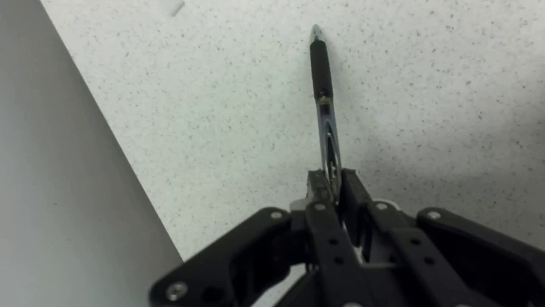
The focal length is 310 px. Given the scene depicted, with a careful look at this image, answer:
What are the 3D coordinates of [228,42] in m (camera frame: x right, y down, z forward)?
(-0.034, -0.084, 0.235)

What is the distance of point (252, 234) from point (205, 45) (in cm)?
17.8

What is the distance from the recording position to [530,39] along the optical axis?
0.618 feet

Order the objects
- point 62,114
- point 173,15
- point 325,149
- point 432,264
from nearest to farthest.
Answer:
point 432,264 → point 325,149 → point 173,15 → point 62,114

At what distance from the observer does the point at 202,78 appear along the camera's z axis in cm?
24.9

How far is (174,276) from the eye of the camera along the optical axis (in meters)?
0.09

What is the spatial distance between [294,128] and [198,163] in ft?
0.30

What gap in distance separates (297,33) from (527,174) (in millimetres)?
184

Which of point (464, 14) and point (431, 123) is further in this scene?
point (431, 123)

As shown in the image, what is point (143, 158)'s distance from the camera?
0.29m

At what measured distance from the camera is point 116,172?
0.34 metres

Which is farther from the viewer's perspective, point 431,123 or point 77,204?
point 77,204

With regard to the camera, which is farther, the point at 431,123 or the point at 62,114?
the point at 62,114

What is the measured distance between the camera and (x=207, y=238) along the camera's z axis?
0.976 feet

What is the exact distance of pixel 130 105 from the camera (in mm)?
273

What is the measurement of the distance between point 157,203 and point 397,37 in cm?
24.7

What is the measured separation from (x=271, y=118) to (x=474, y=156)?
14.7cm

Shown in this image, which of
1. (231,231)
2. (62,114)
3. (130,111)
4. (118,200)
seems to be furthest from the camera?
(118,200)

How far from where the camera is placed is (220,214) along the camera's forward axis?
0.29 m

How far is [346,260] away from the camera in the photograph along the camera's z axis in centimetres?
9.0

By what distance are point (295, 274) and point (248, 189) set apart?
0.296 ft

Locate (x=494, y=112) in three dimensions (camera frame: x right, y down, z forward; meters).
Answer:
(0.145, -0.027, 0.206)

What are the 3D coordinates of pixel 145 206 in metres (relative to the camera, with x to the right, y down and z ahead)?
(-0.151, 0.061, 0.368)
